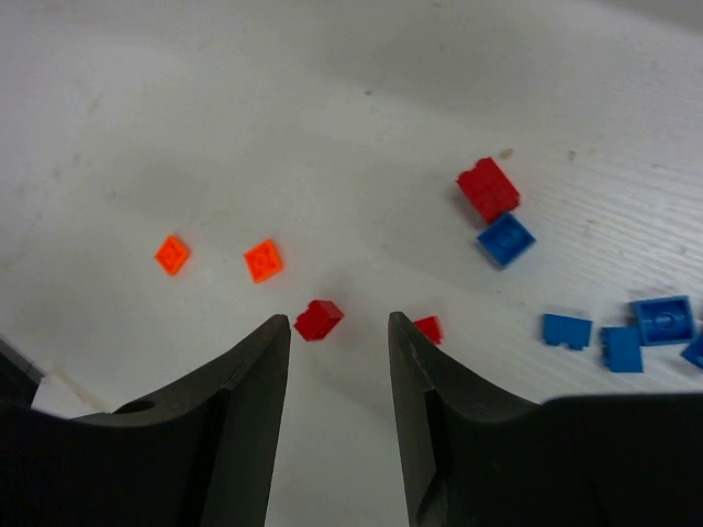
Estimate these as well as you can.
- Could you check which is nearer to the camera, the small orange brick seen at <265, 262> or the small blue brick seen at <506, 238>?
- The small blue brick
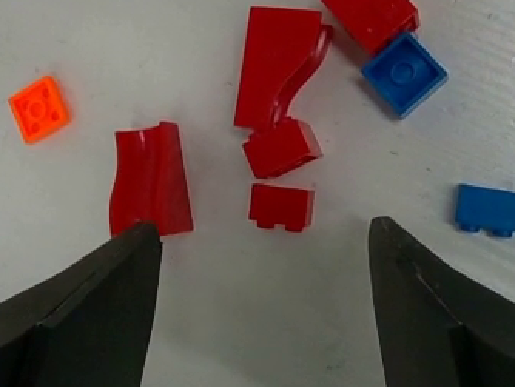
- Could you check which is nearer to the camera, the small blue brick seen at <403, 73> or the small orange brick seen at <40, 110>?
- The small blue brick
